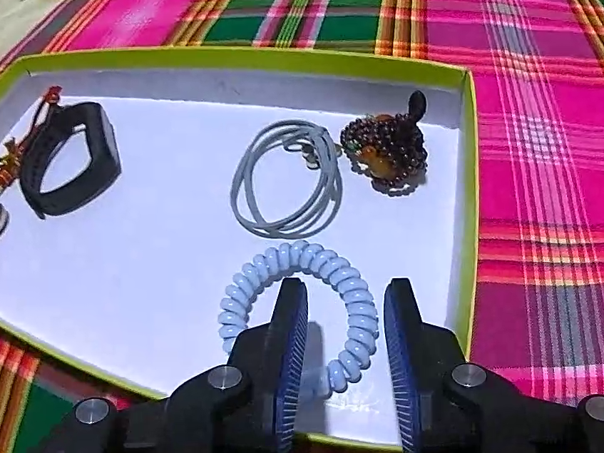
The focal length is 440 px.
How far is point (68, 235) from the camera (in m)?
0.17
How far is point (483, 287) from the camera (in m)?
0.15
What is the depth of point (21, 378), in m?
0.13
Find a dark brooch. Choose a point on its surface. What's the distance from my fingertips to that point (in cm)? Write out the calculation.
Where the fingertips would meet: at (346, 303), depth ~ 12.9 cm
Dark brooch: at (382, 146), depth ~ 17.1 cm
Ahead = object depth - fingertip depth = 17.1 - 12.9 = 4.2 cm
Right of the fingertips ~ 1.4 cm
Down from the fingertips ~ -5.1 cm
Distance = sqrt(ahead**2 + right**2 + down**2) = sqrt(4.2**2 + 1.4**2 + (-5.1)**2) = 6.8 cm
